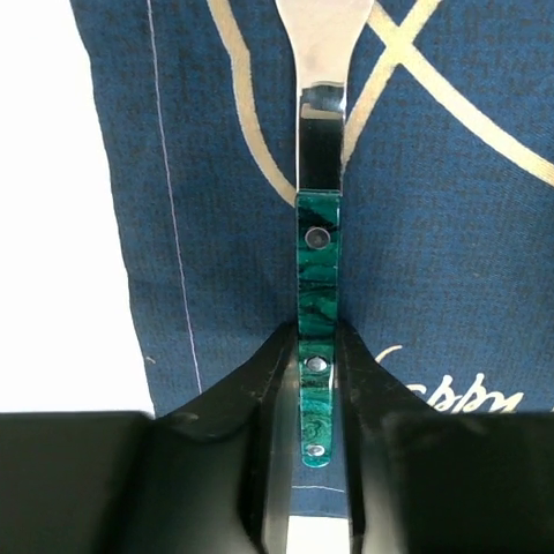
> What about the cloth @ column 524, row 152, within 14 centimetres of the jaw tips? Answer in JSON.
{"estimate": true}
